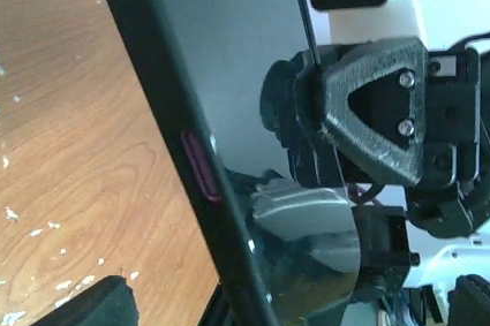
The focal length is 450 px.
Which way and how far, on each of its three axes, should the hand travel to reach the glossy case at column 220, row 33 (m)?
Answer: left: 0.016 meters; up: 0.051 meters; forward: 0.026 meters
